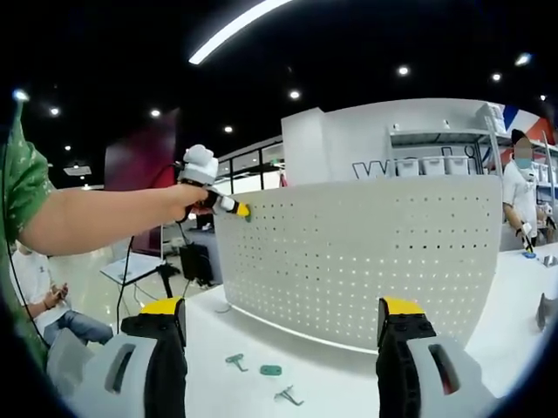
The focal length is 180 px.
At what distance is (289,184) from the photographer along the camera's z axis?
2.929m

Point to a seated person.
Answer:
(44, 305)

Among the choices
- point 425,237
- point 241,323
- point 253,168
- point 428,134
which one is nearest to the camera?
point 425,237

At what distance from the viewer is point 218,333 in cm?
40.9

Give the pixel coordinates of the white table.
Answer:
[349,383]

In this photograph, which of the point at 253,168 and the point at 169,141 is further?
the point at 253,168

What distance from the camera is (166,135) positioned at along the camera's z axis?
589 millimetres

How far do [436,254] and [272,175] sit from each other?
12.901 feet

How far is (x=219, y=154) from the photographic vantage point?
4.858 metres

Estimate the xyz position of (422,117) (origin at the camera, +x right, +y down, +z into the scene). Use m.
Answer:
(2.035, -1.434, 1.801)

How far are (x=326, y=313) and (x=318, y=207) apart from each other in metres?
0.228

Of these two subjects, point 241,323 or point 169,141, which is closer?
point 241,323

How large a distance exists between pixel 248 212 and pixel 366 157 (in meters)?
2.520

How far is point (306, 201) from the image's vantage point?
0.355 meters

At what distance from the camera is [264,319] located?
471mm

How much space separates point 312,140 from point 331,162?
451mm

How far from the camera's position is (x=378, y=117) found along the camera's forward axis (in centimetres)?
221.0

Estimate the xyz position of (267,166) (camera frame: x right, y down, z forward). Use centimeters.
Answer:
(-33.7, -111.0, 406.9)

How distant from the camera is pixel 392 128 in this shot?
1.655 meters

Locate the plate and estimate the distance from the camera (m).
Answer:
(366, 261), 0.296 m

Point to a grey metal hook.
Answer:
(286,395)
